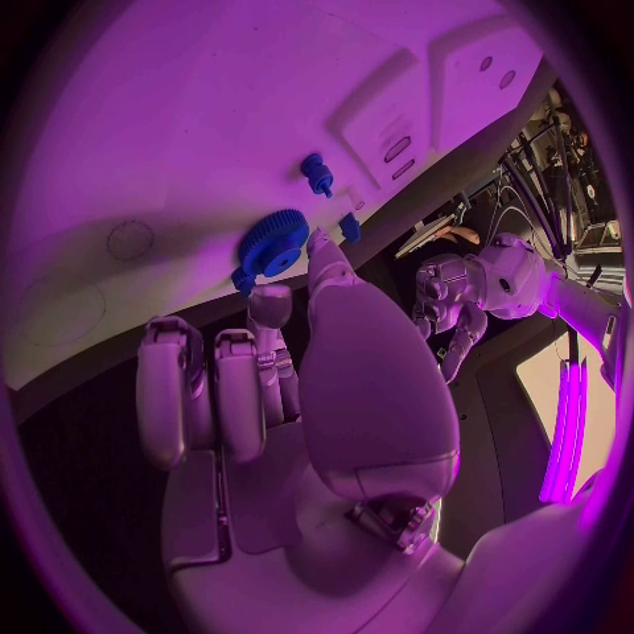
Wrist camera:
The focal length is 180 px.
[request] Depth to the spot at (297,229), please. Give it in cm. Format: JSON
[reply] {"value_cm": 12.4}
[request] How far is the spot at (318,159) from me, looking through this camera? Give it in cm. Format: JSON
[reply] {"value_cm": 8.5}
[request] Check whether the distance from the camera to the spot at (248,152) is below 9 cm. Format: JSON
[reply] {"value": true}
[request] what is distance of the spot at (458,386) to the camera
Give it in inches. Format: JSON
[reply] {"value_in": 73.6}
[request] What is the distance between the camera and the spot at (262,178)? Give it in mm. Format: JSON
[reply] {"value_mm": 80}
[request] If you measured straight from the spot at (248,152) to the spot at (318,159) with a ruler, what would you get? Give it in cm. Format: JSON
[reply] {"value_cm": 4.1}
